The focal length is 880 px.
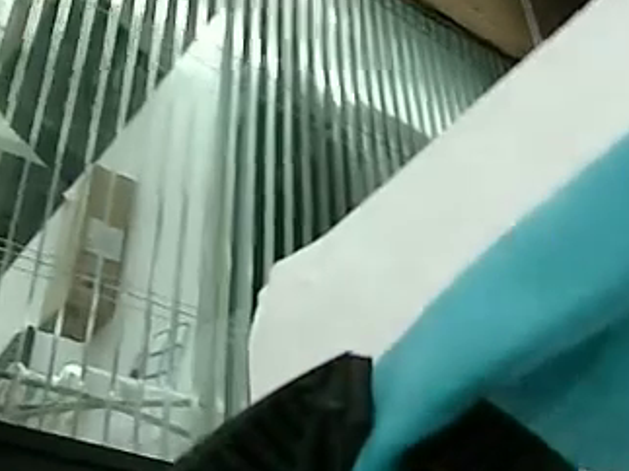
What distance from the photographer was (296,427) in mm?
115

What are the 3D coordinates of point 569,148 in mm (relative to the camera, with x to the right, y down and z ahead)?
(156, -54, 527)

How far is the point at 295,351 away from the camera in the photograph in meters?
0.698

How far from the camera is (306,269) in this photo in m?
0.735

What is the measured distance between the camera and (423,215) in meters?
0.628

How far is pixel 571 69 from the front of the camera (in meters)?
0.558

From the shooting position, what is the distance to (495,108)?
0.609 meters

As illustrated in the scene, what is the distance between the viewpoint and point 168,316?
3.039 ft

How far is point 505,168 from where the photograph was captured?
57.2 cm

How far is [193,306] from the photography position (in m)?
0.946
